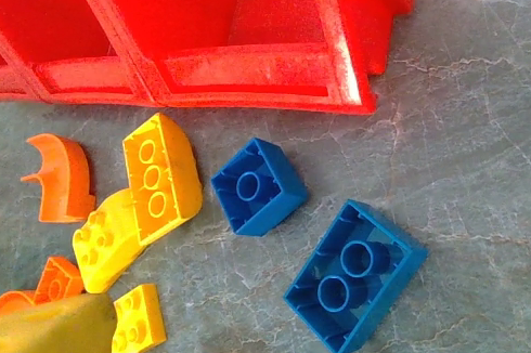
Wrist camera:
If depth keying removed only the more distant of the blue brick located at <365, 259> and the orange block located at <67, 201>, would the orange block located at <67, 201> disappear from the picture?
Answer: yes
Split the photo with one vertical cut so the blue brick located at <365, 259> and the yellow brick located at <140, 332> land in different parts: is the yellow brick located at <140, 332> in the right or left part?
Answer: left
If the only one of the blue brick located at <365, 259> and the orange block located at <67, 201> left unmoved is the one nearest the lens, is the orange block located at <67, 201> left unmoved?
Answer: no
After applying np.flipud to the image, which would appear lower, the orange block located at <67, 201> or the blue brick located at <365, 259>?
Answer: the orange block
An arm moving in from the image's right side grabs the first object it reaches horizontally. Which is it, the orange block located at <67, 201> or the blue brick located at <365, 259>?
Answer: the blue brick
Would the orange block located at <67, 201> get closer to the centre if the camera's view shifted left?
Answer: yes
